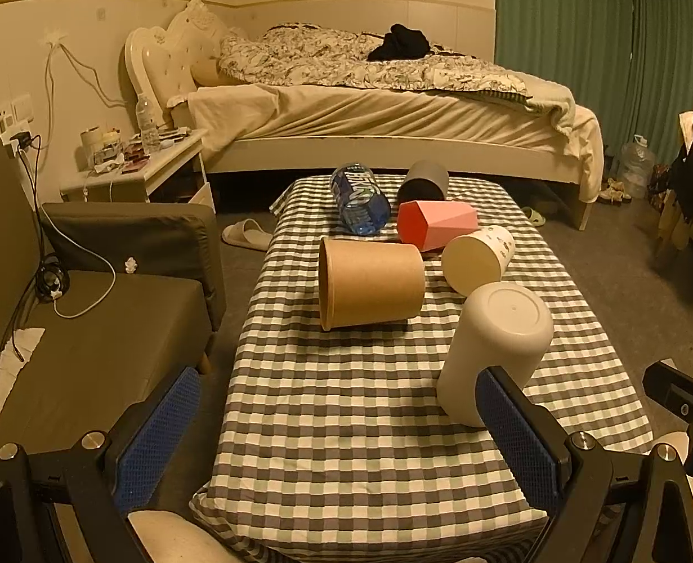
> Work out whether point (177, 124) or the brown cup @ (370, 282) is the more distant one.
I'd go with point (177, 124).
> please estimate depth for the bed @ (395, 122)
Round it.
Around 49 in.
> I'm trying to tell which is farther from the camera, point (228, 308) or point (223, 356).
My answer is point (228, 308).
